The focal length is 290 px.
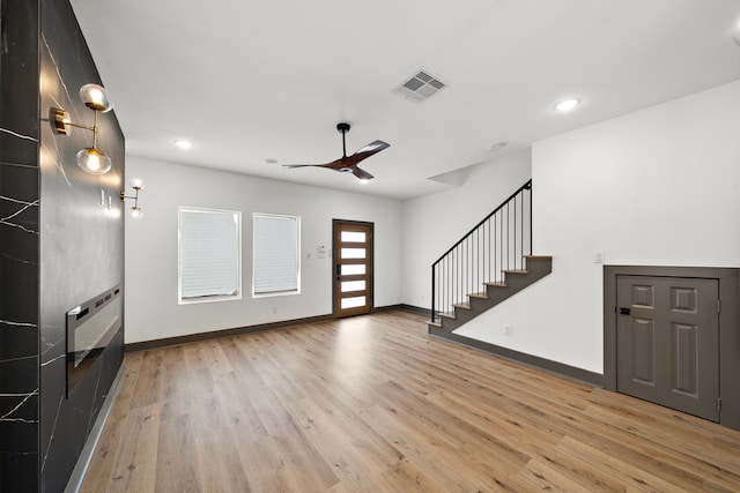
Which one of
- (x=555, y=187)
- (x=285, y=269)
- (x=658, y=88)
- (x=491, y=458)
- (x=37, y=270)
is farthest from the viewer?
(x=285, y=269)

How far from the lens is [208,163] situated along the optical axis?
4.75 metres

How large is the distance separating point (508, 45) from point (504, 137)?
5.95 feet

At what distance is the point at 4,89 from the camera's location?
4.12 feet

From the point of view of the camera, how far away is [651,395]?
9.57ft

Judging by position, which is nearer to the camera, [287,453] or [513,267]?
[287,453]

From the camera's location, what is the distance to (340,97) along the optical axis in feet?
9.16

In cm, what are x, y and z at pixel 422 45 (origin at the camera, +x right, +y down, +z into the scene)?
(39, -149, 211)

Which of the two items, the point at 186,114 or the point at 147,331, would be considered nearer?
the point at 186,114

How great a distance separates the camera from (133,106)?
2.98m

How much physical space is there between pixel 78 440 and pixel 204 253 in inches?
139

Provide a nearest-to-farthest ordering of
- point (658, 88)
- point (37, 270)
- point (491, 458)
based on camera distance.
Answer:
point (37, 270)
point (491, 458)
point (658, 88)

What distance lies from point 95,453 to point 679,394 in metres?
5.12

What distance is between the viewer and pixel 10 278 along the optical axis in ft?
4.09

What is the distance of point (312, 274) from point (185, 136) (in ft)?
11.3

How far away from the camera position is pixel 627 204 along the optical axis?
10.2ft

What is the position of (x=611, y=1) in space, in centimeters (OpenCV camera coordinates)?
(148, -151, 175)

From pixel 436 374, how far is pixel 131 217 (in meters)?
4.99

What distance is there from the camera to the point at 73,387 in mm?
1769

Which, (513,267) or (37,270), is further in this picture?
(513,267)

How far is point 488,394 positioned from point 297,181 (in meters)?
4.93

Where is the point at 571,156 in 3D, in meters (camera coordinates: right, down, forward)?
(2.50, -1.12, 3.53)

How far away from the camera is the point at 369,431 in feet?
7.98
